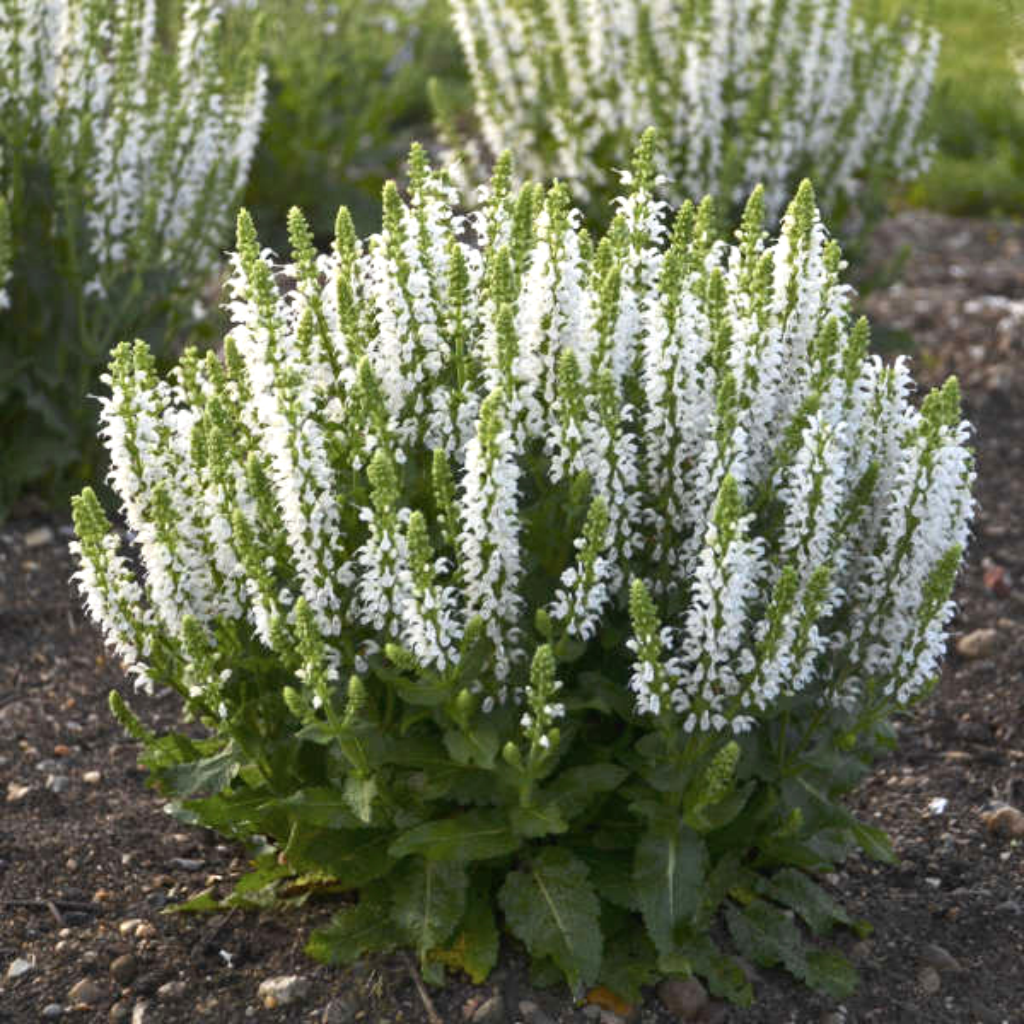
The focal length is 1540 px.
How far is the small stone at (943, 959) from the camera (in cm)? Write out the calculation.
Opposite edges: (922, 949), (959, 972)
Real span ≈ 9.9 cm
Span in the image = √((959 - 922)² + (972 - 949)²) = 44 px
Distance = focal length · real span / span in the image = 1540 · 9.9 / 44 = 346.5 cm
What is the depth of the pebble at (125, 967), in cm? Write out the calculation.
Opposite edges: (125, 953), (125, 985)
Real span ≈ 6.9 cm
Span in the image = 985 - 953 = 32 px
Distance = focal length · real span / span in the image = 1540 · 6.9 / 32 = 332.1 cm
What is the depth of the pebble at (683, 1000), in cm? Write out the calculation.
Opposite edges: (659, 998), (708, 998)
Real span ≈ 10.3 cm
Span in the image = 708 - 659 = 49 px
Distance = focal length · real span / span in the image = 1540 · 10.3 / 49 = 323.7 cm
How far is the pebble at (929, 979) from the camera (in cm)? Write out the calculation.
Opposite edges: (929, 964), (929, 994)
Real span ≈ 6.8 cm
Span in the image = 994 - 964 = 30 px
Distance = focal length · real span / span in the image = 1540 · 6.8 / 30 = 349.1 cm
